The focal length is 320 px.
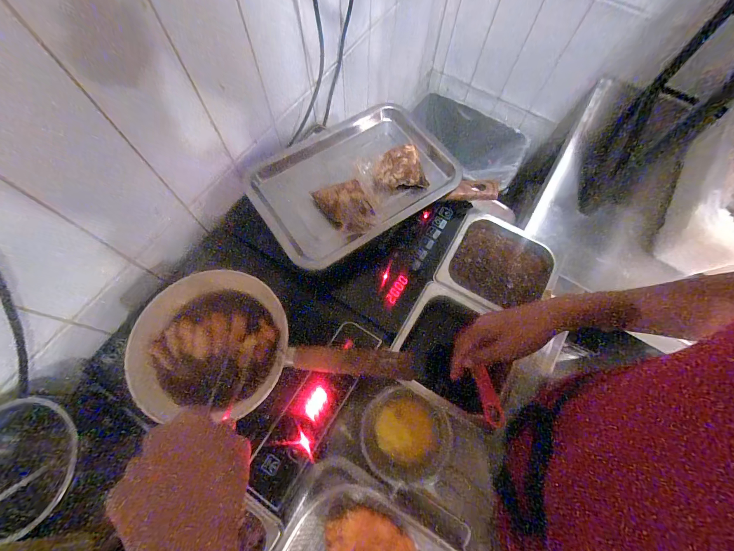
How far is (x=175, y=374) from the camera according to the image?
0.418 metres

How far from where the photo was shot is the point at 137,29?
31.1 centimetres

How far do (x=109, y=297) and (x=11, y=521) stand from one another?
0.256m

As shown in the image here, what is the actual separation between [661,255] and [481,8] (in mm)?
794

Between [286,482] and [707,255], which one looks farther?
[707,255]

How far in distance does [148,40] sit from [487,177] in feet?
2.825

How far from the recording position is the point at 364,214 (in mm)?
465

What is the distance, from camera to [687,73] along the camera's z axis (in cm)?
62.5

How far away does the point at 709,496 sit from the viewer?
297 mm

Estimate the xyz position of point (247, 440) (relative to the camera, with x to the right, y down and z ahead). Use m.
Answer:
(-0.155, 0.213, 0.409)

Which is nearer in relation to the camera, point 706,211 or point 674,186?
point 706,211

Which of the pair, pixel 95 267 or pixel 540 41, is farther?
pixel 540 41

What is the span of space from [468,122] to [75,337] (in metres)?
1.104

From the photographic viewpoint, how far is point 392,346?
18.48 inches

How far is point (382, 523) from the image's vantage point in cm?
40.5

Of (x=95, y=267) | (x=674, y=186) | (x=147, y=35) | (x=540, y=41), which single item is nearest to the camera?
(x=147, y=35)

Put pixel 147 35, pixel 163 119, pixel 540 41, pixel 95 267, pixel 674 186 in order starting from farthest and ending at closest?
pixel 540 41
pixel 674 186
pixel 95 267
pixel 163 119
pixel 147 35

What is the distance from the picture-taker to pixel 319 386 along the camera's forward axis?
44.1 centimetres

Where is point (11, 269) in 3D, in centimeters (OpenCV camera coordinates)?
(-42.0, -0.8, 37.6)

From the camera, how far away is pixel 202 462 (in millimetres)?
396

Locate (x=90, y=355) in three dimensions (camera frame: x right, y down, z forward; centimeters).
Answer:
(-38.2, 11.1, 43.9)

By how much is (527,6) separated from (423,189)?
0.640 meters

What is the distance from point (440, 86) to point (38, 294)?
3.605 feet
